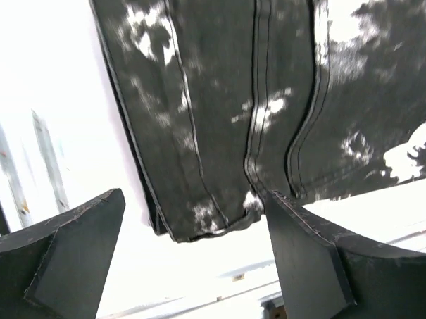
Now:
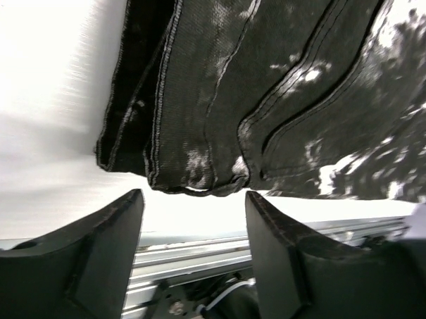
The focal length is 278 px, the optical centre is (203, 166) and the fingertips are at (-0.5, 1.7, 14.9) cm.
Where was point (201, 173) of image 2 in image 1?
[209, 220]
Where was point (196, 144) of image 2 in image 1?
[197, 201]
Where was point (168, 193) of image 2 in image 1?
[191, 241]
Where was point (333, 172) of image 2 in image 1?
[412, 150]
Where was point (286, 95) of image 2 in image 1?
[265, 130]
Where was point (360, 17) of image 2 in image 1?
[293, 42]
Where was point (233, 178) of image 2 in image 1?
[246, 212]
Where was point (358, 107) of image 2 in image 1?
[367, 94]
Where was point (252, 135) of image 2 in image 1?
[264, 167]
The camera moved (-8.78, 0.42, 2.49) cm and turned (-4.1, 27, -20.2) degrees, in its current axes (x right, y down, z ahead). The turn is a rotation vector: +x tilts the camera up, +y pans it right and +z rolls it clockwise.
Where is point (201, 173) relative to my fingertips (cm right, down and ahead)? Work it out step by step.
In image 1: (209, 220)
Lens distortion: small
Without the rotation = (209, 220) rotated by (4.1, -27, 20.2) degrees = (54, 179)
Shift in x = 54 − 201 = -147 px
Pixels from centre = 54 − 203 = -149 px
Depth = (focal length × move right − pixels from centre × move ahead) ÷ shift = (278 × (-8.78) − (-149) × 2.49) ÷ (-147) = (-2440.84 − (-371.01)) ÷ (-147) = -2069.83 ÷ (-147) = 14.1 cm
Right of the camera = (x − centre x) × depth ÷ focal length = (201 − 203) × 14.1 ÷ 278 = -0.1 cm
Down from the camera = (y − centre y) × depth ÷ focal length = (173 − 166) × 14.1 ÷ 278 = 0.4 cm
Offset = (right, down, depth) − fingertips = (-0.1, 0.4, 14.1) − (-0.5, 1.7, 14.9) = (0.4, -1.3, -0.8) cm
If I closed now, would that point be between the fingertips? maybe
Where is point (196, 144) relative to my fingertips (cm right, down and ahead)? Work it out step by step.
In image 1: (197, 201)
Lens distortion: small
Without the rotation = (197, 201) rotated by (4.1, -27, 20.2) degrees = (47, 154)
Shift in x = 47 − 196 = -149 px
Pixels from centre = 47 − 203 = -156 px
Depth = (focal length × move right − pixels from centre × move ahead) ÷ shift = (278 × (-8.78) − (-156) × 2.49) ÷ (-149) = (-2440.84 − (-388.44)) ÷ (-149) = -2052.4 ÷ (-149) = 13.8 cm
Right of the camera = (x − centre x) × depth ÷ focal length = (196 − 203) × 13.8 ÷ 278 = -0.3 cm
Down from the camera = (y − centre y) × depth ÷ focal length = (144 − 166) × 13.8 ÷ 278 = -1.1 cm
Offset = (right, down, depth) − fingertips = (-0.3, -1.1, 13.8) − (-0.5, 1.7, 14.9) = (0.2, -2.8, -1.1) cm
If I closed now, would that point be between the fingertips? no
